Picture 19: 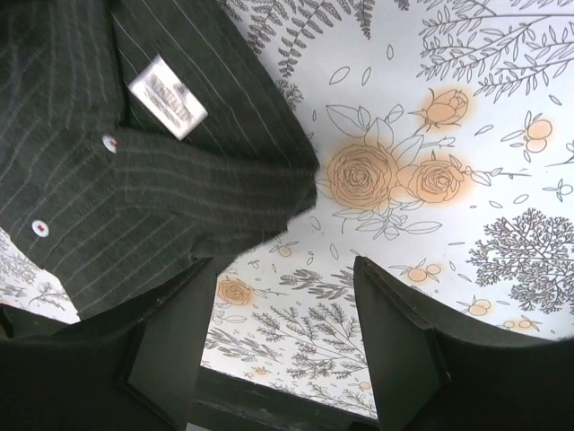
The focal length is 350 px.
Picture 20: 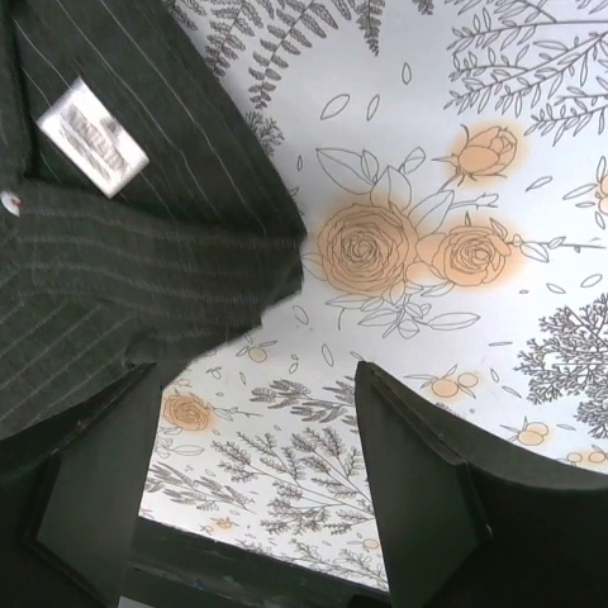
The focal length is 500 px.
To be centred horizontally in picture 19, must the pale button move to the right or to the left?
right

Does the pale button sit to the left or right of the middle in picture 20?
left

